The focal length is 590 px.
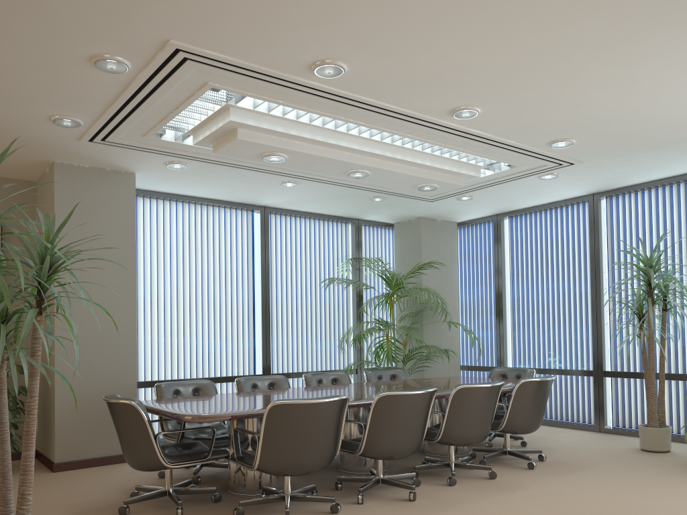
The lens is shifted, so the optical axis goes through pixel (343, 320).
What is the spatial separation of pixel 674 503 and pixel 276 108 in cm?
422

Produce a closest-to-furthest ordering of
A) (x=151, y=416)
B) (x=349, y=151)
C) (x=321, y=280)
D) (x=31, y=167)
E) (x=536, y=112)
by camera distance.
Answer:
1. (x=536, y=112)
2. (x=349, y=151)
3. (x=31, y=167)
4. (x=151, y=416)
5. (x=321, y=280)

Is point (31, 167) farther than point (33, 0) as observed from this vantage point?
Yes

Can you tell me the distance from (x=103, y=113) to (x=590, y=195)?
19.2ft

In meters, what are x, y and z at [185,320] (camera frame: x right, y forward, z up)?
(-1.96, 7.36, -0.01)

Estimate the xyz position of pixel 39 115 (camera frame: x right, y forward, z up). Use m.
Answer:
(-2.39, 4.64, 1.61)

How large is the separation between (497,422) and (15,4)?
4.86 metres

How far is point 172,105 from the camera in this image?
4.49 m

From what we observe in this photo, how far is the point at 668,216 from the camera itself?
693cm

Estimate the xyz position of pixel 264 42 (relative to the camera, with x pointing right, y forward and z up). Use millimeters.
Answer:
(-473, 3550, 1668)

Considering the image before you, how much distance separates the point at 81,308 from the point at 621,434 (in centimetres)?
636

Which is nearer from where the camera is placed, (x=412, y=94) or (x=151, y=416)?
(x=412, y=94)

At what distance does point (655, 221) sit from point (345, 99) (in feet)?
15.0

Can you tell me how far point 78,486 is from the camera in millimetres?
5151

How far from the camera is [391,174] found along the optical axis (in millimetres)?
5810

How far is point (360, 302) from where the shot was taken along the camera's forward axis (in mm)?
8930

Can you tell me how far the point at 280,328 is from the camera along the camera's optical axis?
26.9ft

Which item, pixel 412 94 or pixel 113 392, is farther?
pixel 113 392

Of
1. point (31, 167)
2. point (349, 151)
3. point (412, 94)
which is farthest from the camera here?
point (31, 167)

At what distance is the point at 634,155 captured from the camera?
5940mm

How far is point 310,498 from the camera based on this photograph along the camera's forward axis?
14.0ft

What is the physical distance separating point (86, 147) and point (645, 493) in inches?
222

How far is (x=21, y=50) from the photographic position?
142 inches
